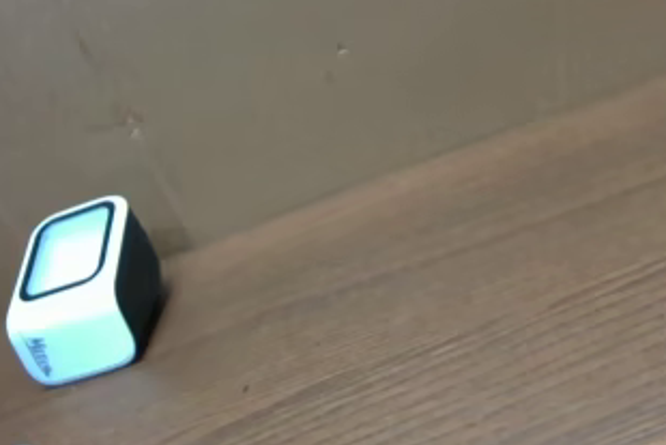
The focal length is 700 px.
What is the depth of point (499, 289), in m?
0.43
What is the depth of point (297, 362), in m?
0.44
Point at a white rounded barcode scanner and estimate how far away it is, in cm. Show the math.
Location: (84, 308)
Endpoints: (8, 316), (159, 266)
Size in the image = √((159 - 8)² + (316 - 266)²) = 159 px
Physical size ≈ 11.5 cm
Distance from the camera = focal length · physical size / size in the image = 700 · 11.5 / 159 = 50.6 cm
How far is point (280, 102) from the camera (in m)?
0.61
